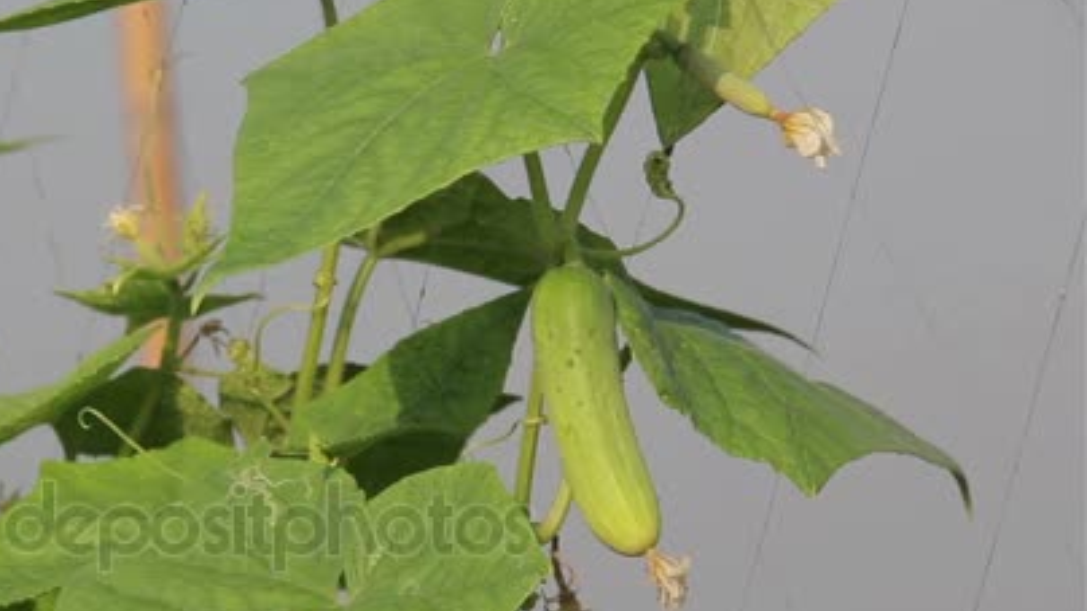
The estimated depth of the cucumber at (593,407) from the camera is 1.37 m.
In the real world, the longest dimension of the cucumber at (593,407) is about 0.12 m.
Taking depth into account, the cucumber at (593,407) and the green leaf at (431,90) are 0.15 m apart.
